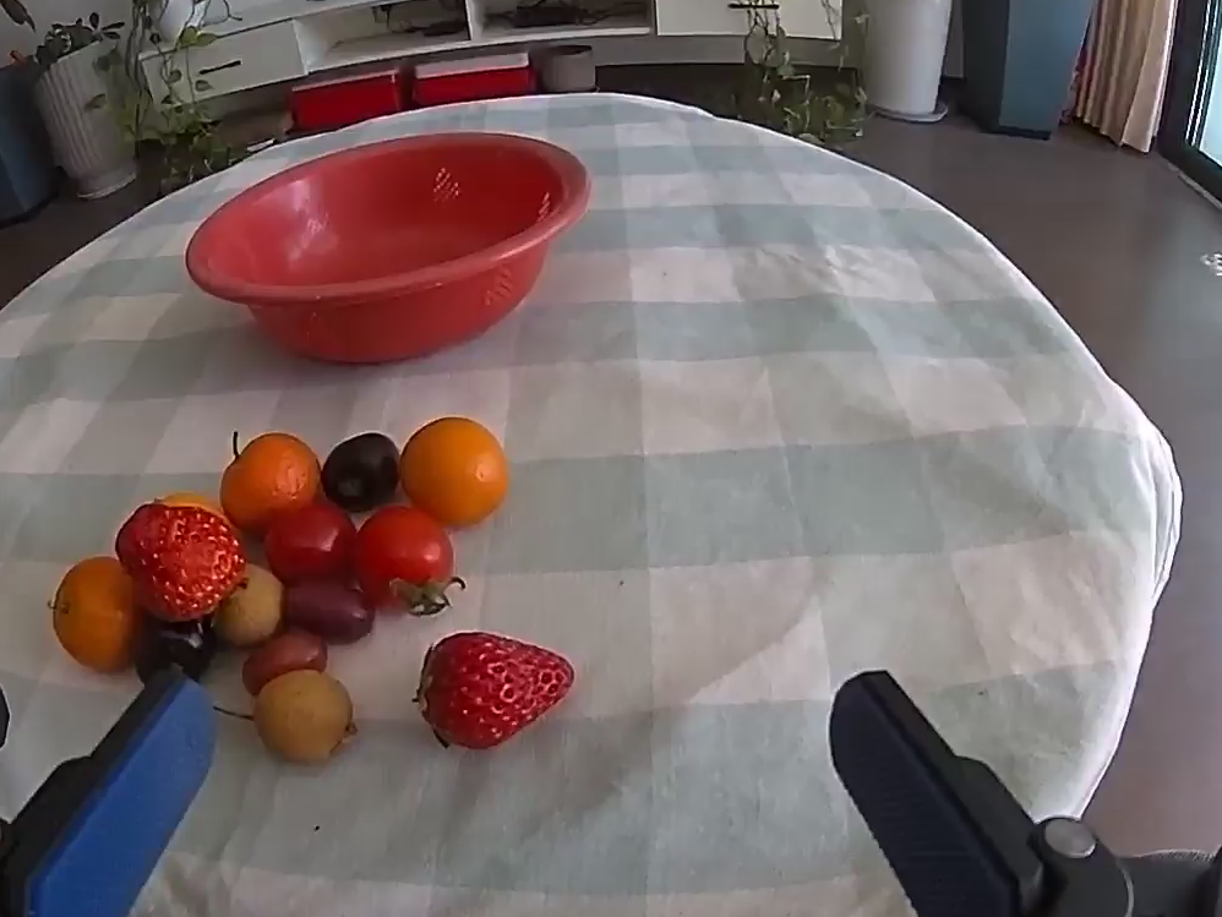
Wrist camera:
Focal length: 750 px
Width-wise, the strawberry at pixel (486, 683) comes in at 3.6 cm.
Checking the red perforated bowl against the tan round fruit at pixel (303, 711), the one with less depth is the tan round fruit.
